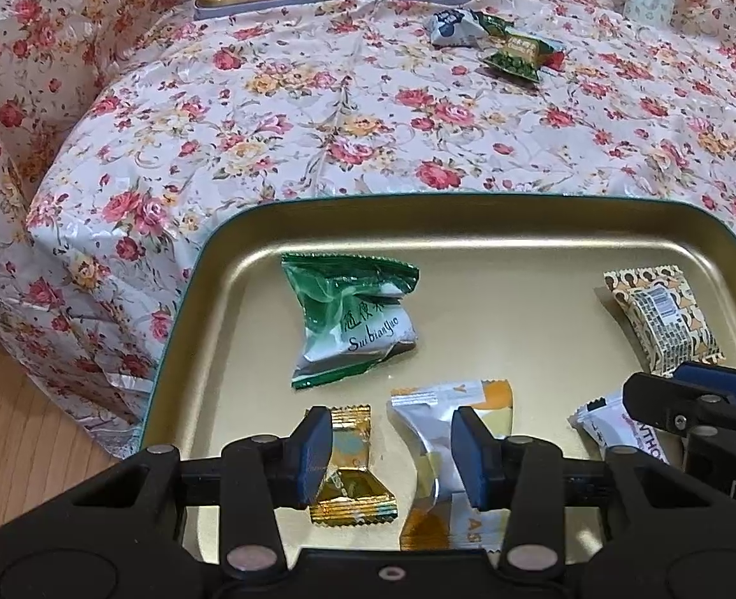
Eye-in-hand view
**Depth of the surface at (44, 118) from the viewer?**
Roughly 33.5 centimeters from the viewpoint.

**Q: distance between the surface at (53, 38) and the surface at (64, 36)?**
~1.4 centimeters

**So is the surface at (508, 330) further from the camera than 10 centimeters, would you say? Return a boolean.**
True

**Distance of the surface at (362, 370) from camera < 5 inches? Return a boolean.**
False

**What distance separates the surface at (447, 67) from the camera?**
36.0 centimeters, roughly.

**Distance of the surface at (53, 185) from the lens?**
Close to 28.9 centimeters.

